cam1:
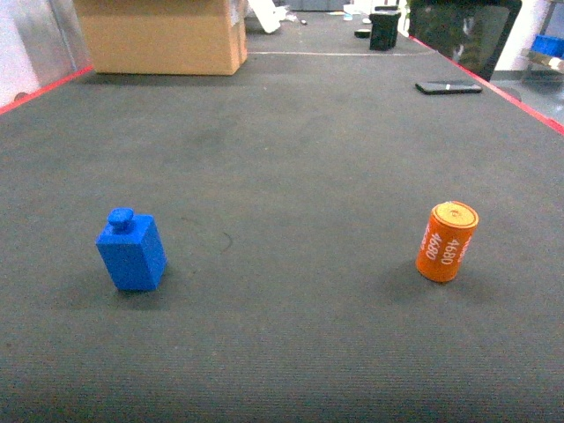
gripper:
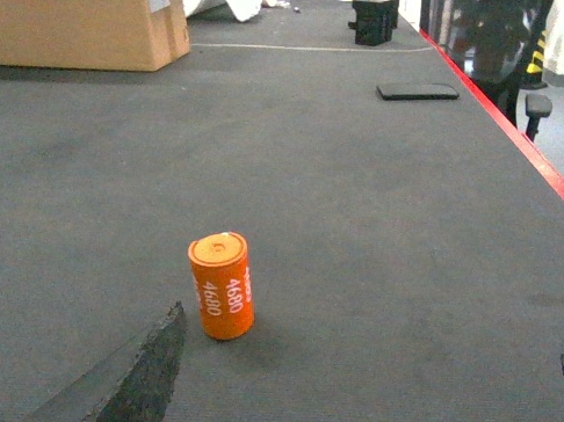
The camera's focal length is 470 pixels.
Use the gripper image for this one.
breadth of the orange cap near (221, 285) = 4.2 cm.
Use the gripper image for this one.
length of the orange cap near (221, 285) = 8.8 cm.
